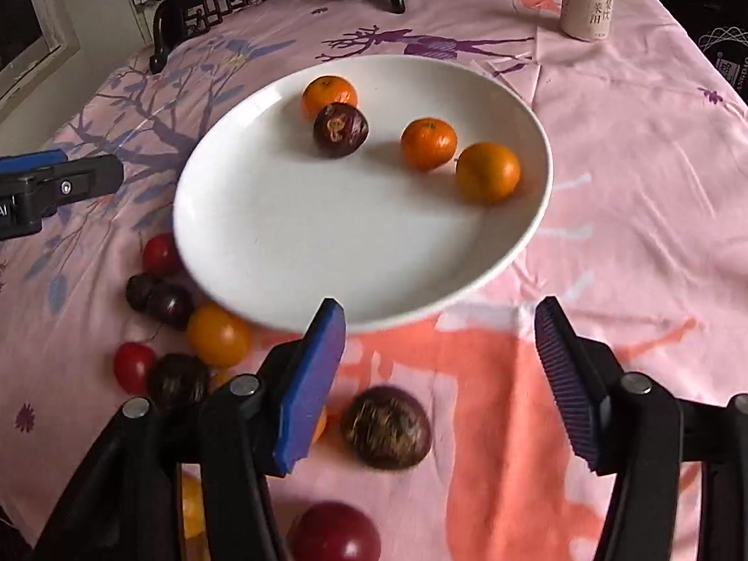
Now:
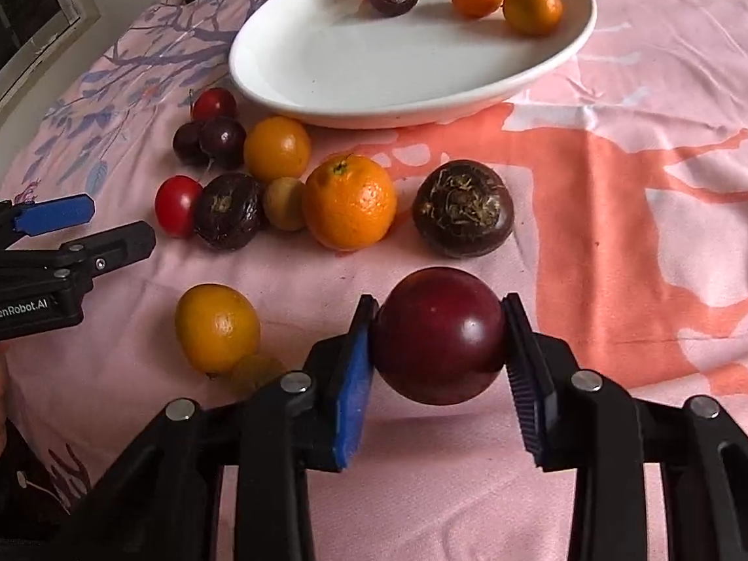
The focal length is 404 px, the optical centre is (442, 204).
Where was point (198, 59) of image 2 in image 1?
[153, 168]
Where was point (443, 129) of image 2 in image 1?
hidden
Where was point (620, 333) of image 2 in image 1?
[517, 541]
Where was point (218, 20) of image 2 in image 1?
[177, 114]
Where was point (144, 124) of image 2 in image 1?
[101, 241]
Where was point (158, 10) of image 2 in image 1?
[125, 76]
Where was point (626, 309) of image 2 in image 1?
[526, 522]
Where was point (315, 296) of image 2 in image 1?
hidden
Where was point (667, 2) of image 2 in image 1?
[637, 138]
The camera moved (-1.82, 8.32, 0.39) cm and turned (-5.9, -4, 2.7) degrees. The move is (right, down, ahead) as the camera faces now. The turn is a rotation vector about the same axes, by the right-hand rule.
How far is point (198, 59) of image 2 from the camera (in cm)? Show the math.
In image 1: (153, 168)
Lens distortion: too large to triangulate
Depth by eye ≈ 31.3 cm
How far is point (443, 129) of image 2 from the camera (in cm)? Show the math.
In image 1: hidden, so can't triangulate
Depth by eye ≈ 21.1 cm
